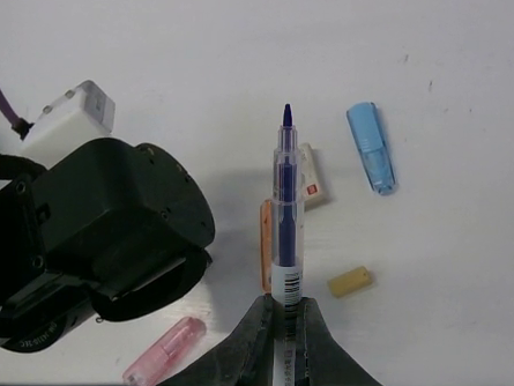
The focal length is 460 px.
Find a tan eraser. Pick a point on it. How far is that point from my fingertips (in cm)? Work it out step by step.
Where the fingertips would meet: pixel (286, 308), depth: about 14.9 cm
Tan eraser: pixel (357, 279), depth: about 35.3 cm
Forward = object depth - fingertip depth = 35.3 - 14.9 = 20.4 cm
Right of the fingertips: about 4.7 cm
Down from the fingertips: about 0.4 cm
Distance = sqrt(forward^2 + right^2 + down^2) = sqrt(20.4^2 + 4.7^2 + 0.4^2) = 20.9 cm
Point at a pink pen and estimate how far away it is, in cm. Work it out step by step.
Location: (174, 344)
Edge pixels: (155, 343), (176, 364)
Apparent span = sqrt((176 - 155)^2 + (364 - 343)^2) = 30 px
Actual span: about 2.7 cm
Depth = focal length * actual span / apparent span = 460 * 2.7 / 30 = 41.4 cm
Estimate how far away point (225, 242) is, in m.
0.41
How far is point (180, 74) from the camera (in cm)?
47.1
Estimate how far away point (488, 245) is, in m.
0.35
